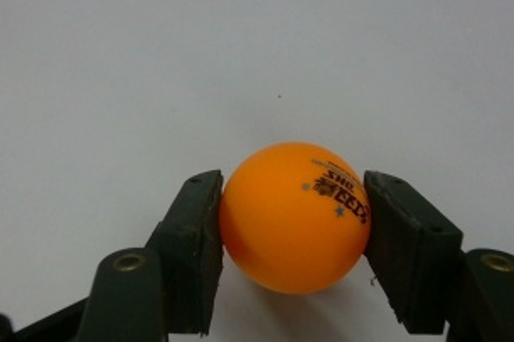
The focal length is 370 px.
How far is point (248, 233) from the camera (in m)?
0.074
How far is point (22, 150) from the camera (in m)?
0.145
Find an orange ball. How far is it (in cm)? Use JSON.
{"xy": [294, 214], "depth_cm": 7.0}
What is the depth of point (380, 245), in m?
0.084
